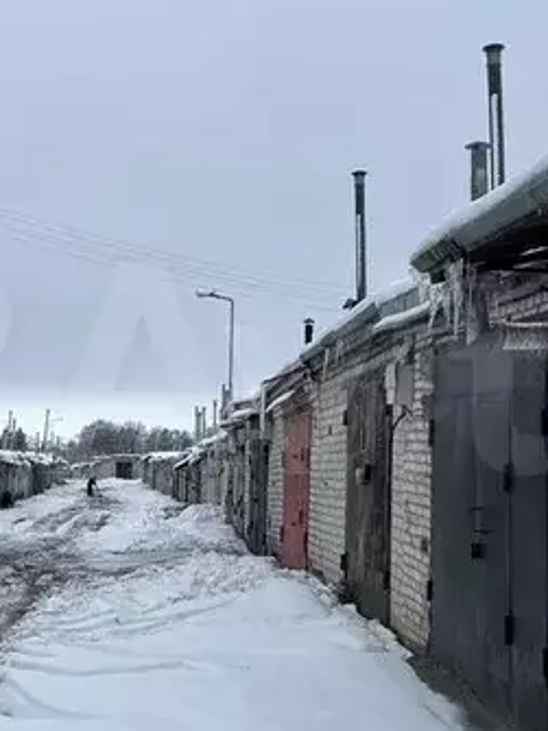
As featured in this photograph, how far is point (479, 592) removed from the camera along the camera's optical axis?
6864 millimetres

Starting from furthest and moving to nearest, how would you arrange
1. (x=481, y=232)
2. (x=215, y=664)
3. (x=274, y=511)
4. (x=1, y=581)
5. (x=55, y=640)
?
(x=274, y=511), (x=1, y=581), (x=55, y=640), (x=215, y=664), (x=481, y=232)

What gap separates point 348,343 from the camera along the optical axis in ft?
37.6

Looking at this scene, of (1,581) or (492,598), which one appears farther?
(1,581)

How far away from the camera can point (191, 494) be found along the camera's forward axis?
1896 inches

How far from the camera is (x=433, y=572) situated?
7.94 m

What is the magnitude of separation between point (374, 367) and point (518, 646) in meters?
4.58

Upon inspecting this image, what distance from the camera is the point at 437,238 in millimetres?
5019

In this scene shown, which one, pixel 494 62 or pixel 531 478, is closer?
pixel 531 478

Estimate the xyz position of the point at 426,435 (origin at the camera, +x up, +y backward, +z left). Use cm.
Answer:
(-57, -833, -123)

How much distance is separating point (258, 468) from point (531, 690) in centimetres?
1462

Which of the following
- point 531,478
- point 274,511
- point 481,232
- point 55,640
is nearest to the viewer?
point 481,232

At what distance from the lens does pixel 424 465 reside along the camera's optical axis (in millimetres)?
8371

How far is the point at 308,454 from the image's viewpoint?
48.0ft

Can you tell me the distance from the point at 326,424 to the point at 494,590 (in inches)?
267

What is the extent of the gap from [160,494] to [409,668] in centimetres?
5800

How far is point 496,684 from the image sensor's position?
21.3 ft

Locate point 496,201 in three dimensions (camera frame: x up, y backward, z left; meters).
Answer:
(0.67, -4.28, -0.92)

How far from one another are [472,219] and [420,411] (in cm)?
417

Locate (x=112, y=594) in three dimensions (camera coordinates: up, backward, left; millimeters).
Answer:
(-2740, -12108, 1934)

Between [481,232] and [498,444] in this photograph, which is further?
[498,444]

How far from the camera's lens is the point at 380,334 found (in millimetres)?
9828

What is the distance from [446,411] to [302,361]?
660 centimetres
